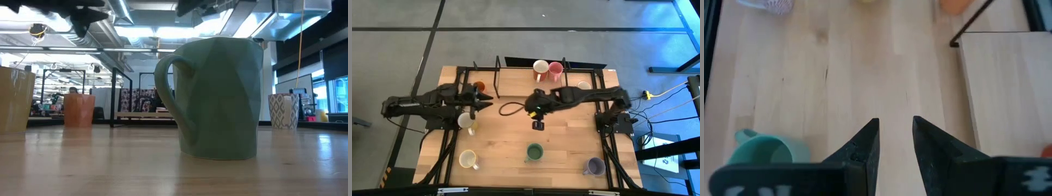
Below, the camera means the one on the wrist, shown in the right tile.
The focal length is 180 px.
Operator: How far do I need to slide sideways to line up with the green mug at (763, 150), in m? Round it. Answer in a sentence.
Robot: The horizontal offset in the image from the tool tip to the green mug at (763, 150) is 0.20 meters left.
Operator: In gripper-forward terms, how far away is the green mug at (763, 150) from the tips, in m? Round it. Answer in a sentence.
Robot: Counting only the direction the gripper points, the green mug at (763, 150) is ahead of the jaw tips by 0.14 meters.
